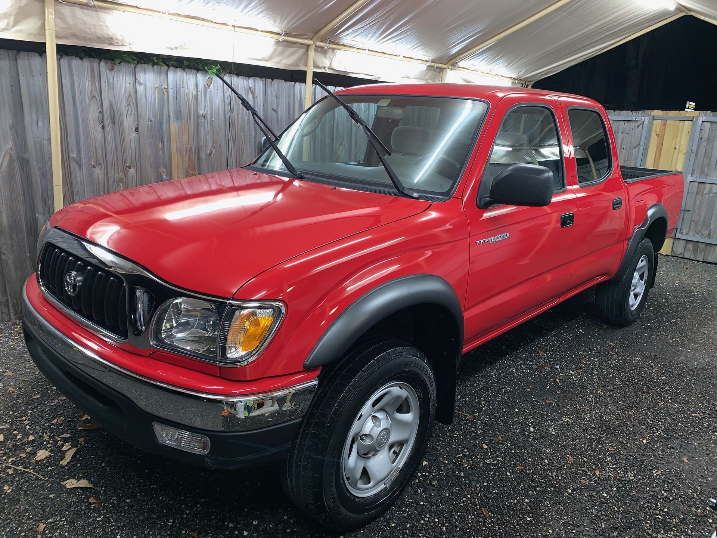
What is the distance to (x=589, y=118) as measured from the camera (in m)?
4.04

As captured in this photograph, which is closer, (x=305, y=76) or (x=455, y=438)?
(x=455, y=438)

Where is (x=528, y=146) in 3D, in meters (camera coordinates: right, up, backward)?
(1.10, 0.79, -3.39)

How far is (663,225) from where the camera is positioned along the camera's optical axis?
16.1ft

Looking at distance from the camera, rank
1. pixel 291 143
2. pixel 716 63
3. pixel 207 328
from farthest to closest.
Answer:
pixel 716 63
pixel 291 143
pixel 207 328

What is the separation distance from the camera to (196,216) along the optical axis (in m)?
2.32

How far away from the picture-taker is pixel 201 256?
6.48 feet

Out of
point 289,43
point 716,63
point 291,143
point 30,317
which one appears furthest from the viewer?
point 716,63

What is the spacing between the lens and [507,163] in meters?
3.22

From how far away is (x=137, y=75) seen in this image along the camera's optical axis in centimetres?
462

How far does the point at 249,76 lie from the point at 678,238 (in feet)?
22.2

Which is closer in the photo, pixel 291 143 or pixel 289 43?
pixel 291 143

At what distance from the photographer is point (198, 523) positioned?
2369 millimetres

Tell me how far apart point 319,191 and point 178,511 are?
66.8 inches

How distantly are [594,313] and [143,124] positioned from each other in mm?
4688

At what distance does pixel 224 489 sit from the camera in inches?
102

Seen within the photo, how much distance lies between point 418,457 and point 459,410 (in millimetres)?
898

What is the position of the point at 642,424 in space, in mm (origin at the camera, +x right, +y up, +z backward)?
(1819, -994, -3355)

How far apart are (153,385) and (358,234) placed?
989 millimetres

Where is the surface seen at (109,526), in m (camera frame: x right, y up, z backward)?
(-1.10, -1.14, -2.32)

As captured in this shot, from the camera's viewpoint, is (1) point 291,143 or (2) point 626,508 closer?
(2) point 626,508

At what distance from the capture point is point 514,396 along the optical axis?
3.63 meters

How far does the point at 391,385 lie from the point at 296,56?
13.8 ft
